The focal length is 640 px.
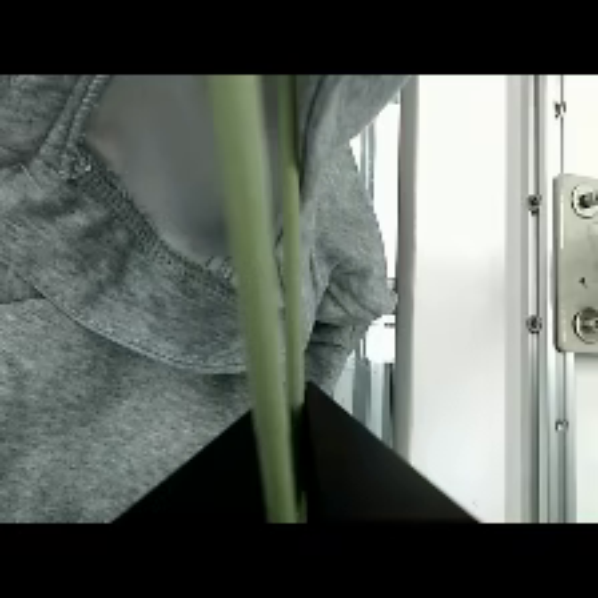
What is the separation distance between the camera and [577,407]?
359mm

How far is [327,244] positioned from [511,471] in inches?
7.17

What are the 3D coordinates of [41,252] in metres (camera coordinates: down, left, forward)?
(-0.019, 0.078, 0.210)

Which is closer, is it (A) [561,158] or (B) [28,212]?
(B) [28,212]

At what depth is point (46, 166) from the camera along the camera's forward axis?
20.5cm

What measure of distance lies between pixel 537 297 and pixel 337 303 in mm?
149

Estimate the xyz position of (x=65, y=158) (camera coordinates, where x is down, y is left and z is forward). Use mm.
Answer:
(-48, 69, 206)

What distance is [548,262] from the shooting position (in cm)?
35.5

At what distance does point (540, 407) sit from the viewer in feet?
1.143

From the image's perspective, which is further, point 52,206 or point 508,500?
point 508,500

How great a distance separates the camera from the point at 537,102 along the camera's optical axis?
366 millimetres

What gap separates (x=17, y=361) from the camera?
213 millimetres

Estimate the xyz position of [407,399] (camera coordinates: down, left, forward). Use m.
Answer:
(0.045, -0.064, 0.323)

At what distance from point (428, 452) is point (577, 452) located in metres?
0.096

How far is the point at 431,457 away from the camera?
0.326m

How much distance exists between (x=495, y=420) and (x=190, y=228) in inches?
8.17

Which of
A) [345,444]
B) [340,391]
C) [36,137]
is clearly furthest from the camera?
[340,391]

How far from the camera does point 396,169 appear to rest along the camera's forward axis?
0.329m

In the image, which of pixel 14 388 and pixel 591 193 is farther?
pixel 591 193

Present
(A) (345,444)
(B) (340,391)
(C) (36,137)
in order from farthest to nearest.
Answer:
(B) (340,391) > (C) (36,137) > (A) (345,444)

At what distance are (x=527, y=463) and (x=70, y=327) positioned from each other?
25.2 cm

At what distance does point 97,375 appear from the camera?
0.232m

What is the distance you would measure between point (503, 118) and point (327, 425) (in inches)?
12.54
